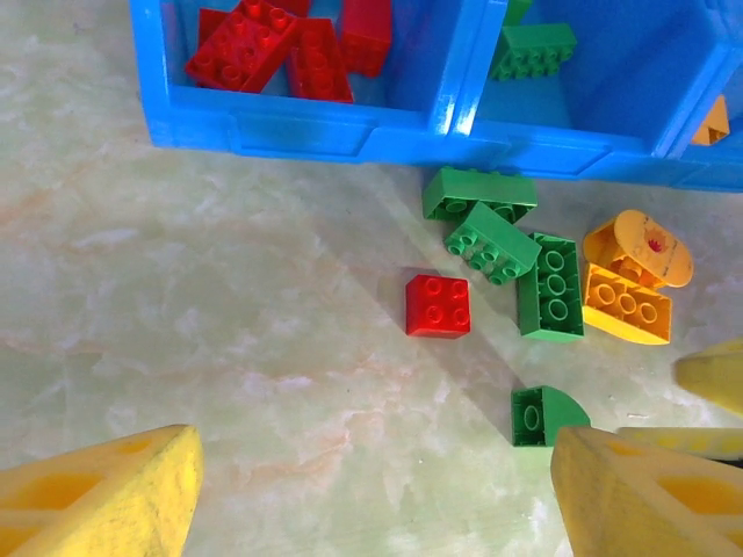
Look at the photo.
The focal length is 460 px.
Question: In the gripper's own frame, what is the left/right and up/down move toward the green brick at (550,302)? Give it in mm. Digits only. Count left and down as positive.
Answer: [-103, 74]

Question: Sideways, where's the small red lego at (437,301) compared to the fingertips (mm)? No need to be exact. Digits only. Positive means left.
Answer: -32

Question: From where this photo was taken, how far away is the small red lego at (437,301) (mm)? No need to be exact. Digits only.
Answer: 254

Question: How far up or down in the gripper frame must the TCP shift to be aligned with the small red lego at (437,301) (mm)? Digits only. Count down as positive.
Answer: 62

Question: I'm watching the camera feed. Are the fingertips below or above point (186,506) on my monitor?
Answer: above

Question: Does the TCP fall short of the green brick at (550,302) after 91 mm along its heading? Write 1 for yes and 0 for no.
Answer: 1

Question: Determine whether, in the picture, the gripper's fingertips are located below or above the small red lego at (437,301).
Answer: below

